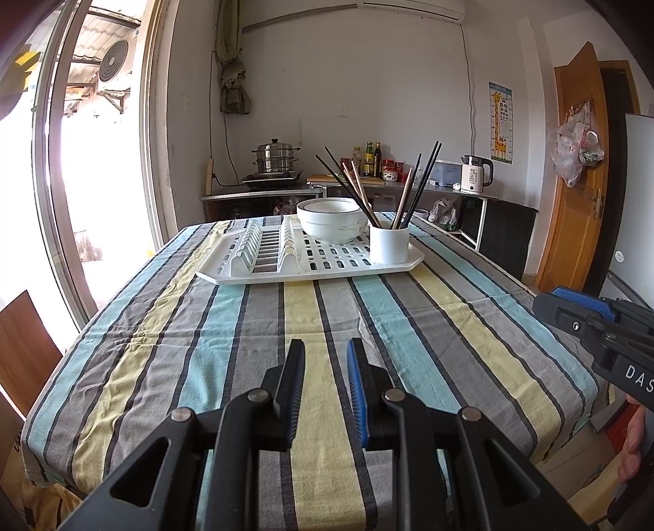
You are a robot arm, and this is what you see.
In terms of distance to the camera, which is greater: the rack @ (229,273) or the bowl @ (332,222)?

the bowl

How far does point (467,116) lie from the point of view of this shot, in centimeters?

149.0 centimeters

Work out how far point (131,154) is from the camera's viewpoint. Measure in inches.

37.7 inches

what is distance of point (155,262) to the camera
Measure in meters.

0.469 meters

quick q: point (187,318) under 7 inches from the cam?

no

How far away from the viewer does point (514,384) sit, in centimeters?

18.5 centimeters

